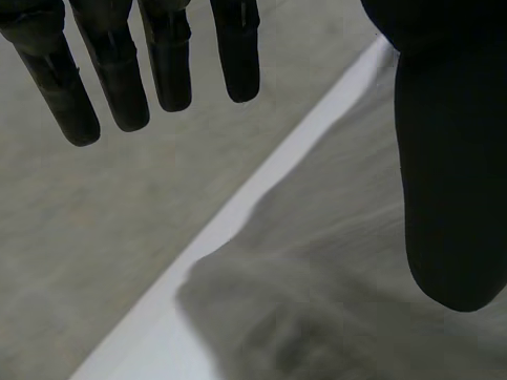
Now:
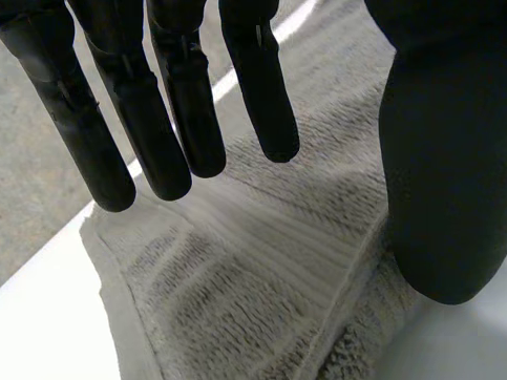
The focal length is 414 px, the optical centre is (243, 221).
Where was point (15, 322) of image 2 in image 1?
out of view
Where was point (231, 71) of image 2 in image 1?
[294, 132]
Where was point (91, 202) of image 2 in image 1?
[174, 263]
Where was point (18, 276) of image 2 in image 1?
[114, 335]
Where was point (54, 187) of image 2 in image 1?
[141, 252]
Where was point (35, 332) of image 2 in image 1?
out of view
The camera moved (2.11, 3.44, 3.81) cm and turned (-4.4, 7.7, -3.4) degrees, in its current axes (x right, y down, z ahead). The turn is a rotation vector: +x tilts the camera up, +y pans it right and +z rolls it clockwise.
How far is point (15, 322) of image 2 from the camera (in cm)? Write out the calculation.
Match in image 1: out of view, so can't triangulate
Depth by eye ≈ 41.2 cm
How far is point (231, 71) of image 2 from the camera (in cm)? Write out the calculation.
Match in image 1: (294, 132)
Lens distortion: small
With the camera's turn undone = (294, 132) rotated by (4.4, -7.7, 3.4) degrees = (245, 101)
Parallax in y = 101 − 71 = 30 px
Pixels from centre = 101 − 221 = -120 px
Depth = (focal length × move down − pixels from centre × move ahead) / parallax = (414 × 3.44 − (-120) × 3.81) / 30 = (1424.16 − (-457.2)) / 30 = 1881.36 / 30 = 62.7 cm
